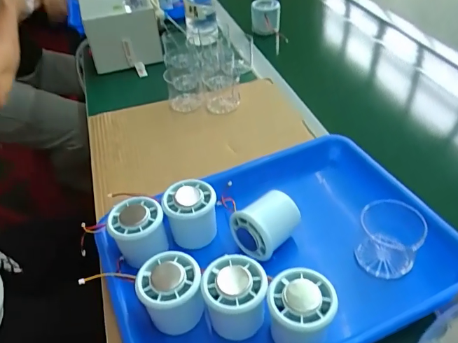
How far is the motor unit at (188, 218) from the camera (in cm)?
44.1
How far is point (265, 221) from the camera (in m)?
0.407
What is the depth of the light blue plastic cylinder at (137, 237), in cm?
42.7
